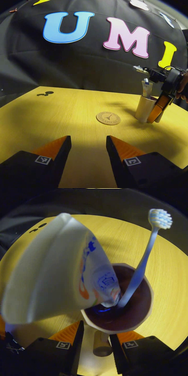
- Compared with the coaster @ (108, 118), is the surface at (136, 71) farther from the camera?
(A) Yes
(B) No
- (A) Yes
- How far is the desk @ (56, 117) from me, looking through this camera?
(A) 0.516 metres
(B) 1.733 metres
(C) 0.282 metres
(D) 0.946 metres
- (C) 0.282 metres
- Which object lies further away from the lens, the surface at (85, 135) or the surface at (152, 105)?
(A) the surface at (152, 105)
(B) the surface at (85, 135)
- (A) the surface at (152, 105)
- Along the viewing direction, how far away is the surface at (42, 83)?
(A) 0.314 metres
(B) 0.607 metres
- (B) 0.607 metres
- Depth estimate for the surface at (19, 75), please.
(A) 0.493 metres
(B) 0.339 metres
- (A) 0.493 metres
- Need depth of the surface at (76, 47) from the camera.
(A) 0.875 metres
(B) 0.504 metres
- (B) 0.504 metres
